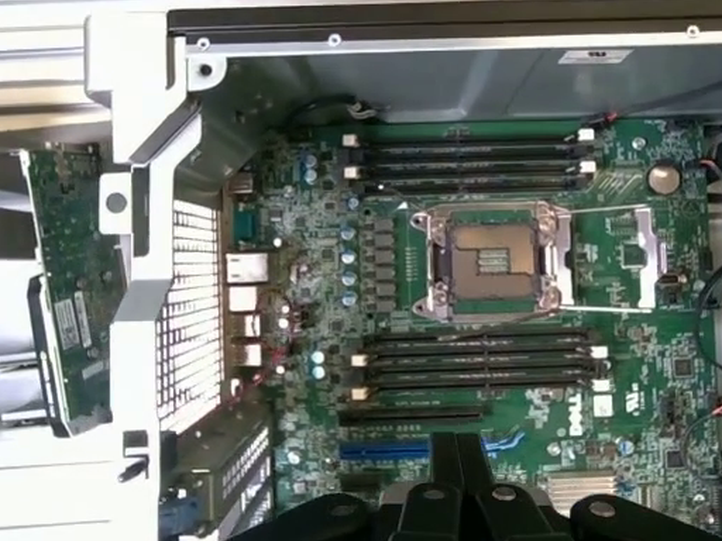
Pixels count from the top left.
Distance of the CPU socket seen at (492, 262) relative to the ram seen at (473, 172)? Round it. Answer: around 0.06 metres
I'm about to grab the CPU socket seen at (492, 262). How wide is it? Round it. Answer: around 0.09 metres
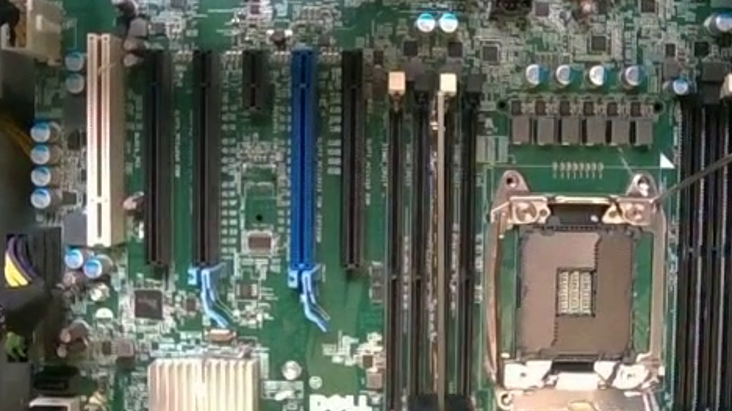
Distance of the processor socket seen at (574, 286) relative to the ram seen at (435, 247)? Round it. Answer: around 0.06 metres
I'm about to grab the processor socket seen at (574, 286). How wide is it? Round it. Answer: around 0.08 metres
